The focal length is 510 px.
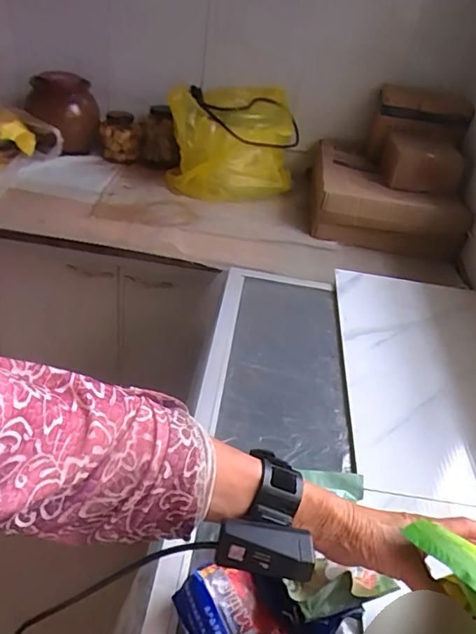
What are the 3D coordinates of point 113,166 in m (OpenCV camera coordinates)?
(-0.395, -0.476, 1.595)

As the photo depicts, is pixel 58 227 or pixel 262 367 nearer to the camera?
pixel 262 367

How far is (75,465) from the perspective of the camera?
324mm

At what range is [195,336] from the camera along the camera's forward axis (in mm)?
1327

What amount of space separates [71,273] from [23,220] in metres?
0.195

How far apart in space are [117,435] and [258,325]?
23.95 inches

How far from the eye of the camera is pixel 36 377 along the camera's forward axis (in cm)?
34.1

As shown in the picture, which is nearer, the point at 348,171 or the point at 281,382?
the point at 281,382

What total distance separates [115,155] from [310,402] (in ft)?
3.753

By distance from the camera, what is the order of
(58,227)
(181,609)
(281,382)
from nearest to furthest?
(181,609), (281,382), (58,227)

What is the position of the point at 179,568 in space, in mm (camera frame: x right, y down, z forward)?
(-63, 272, 546)

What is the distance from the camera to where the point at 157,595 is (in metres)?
0.528

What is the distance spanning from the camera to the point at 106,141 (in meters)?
1.554

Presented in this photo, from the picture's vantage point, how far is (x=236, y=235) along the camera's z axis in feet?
4.322

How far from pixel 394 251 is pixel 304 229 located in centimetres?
24.0

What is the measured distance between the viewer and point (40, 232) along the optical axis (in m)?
1.223

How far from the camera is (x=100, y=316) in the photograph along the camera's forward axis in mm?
1412

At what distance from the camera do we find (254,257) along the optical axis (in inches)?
49.70

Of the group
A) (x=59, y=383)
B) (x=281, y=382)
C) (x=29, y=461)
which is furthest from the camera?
(x=281, y=382)

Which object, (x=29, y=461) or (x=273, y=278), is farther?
(x=273, y=278)

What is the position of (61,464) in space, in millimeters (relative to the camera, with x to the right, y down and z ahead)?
(-111, 93, 320)

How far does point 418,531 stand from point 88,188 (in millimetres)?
1296

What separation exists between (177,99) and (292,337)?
833mm
